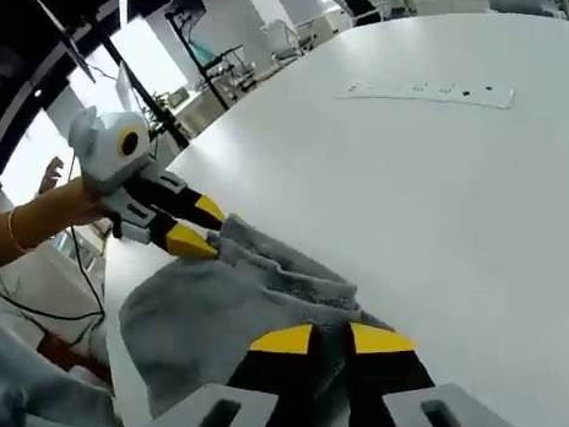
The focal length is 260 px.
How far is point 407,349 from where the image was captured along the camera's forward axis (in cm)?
7.6

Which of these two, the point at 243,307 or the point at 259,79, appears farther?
the point at 259,79

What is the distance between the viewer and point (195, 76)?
409.8cm

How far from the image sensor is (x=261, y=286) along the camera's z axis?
180mm

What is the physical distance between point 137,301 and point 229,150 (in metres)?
0.35

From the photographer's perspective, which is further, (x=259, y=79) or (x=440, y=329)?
(x=259, y=79)

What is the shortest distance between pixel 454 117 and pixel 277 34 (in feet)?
11.03

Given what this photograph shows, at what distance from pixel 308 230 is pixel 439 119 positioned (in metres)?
0.19

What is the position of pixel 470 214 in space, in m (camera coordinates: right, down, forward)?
(0.132, 0.001, 0.152)

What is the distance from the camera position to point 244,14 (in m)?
3.85

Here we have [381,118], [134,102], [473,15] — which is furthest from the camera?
[134,102]

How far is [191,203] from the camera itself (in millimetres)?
260

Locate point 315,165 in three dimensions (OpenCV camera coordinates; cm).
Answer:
(3.6, -5.6, 29.5)

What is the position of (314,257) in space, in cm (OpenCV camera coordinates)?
(2.4, 3.6, 20.9)

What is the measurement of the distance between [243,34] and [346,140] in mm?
5010

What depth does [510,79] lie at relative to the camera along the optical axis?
0.677ft

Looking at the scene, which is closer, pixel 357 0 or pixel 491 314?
pixel 491 314

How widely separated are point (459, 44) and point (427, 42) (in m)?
0.09

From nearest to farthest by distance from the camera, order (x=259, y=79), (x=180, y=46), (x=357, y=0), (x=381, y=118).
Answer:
(x=381, y=118) → (x=357, y=0) → (x=259, y=79) → (x=180, y=46)

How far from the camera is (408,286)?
149 millimetres

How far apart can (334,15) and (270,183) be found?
340.9 cm

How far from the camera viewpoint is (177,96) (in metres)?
2.72

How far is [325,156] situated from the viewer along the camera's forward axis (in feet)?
0.97
